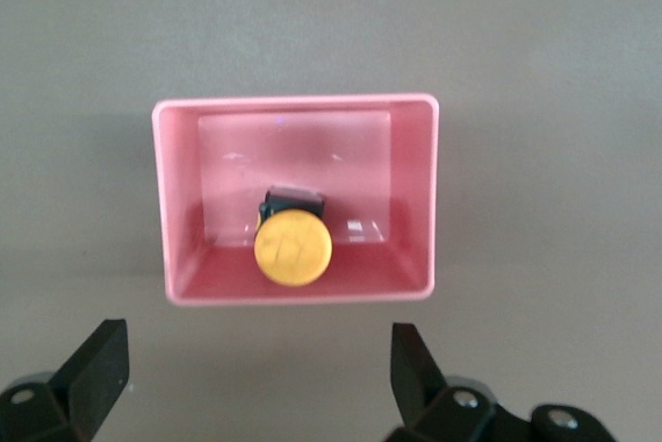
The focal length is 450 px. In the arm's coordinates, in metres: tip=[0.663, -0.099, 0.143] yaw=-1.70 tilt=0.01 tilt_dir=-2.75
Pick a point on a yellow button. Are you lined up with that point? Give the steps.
Yellow button: pixel (293, 249)
Spot straight below the gripper: (269, 272)
Offset right in the image ≈ 0.012 m
Offset up in the image ≈ 0.012 m
Image right, in the arm's axes = (cos(yaw), sin(yaw)) = (cos(-1.70), sin(-1.70)) = (-0.129, -0.992)
Image up, in the arm's axes = (-sin(yaw), cos(yaw)) = (0.992, -0.129)
Move = offset right × image right + offset up × image up = 0.012 × (-0.129, -0.992) + 0.012 × (0.992, -0.129) = (0.010, -0.013) m
New position = tip + move = (0.663, -0.099) + (0.010, -0.013) = (0.673, -0.112) m
Distance to move = √(0.010² + (-0.013)²) = 0.016 m
Lined up (within 0.02 m)? 0.016 < 0.02, so yes
